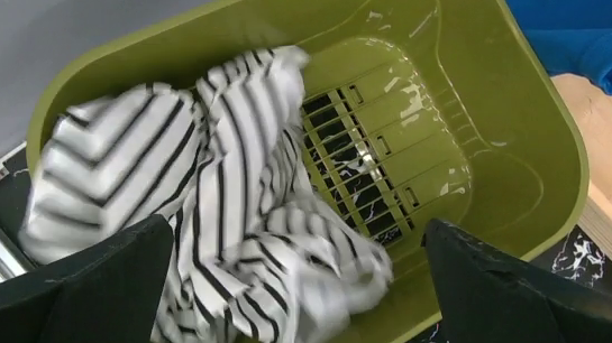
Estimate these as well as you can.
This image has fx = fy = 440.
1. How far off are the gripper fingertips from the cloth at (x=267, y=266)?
roughly 20 centimetres
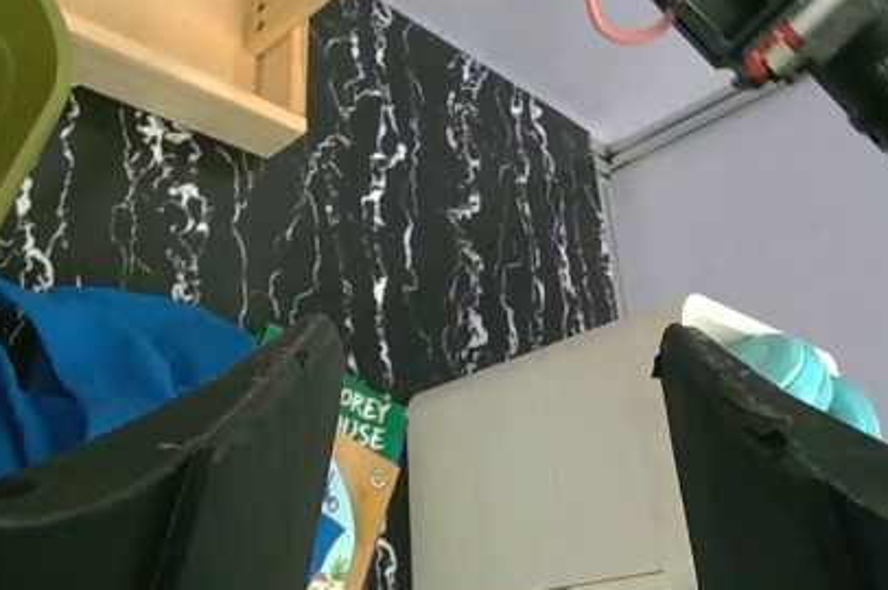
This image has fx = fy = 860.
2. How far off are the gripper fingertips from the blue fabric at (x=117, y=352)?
roughly 44 centimetres
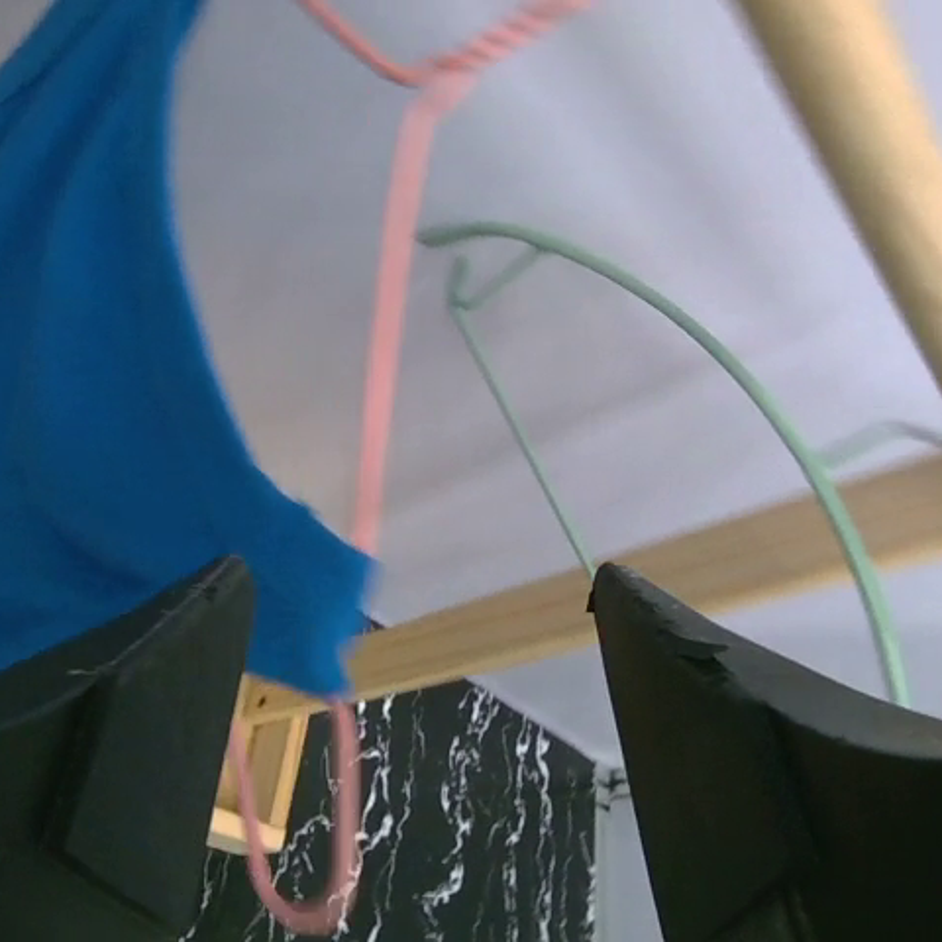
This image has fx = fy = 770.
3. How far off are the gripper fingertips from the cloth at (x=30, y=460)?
roughly 18 centimetres
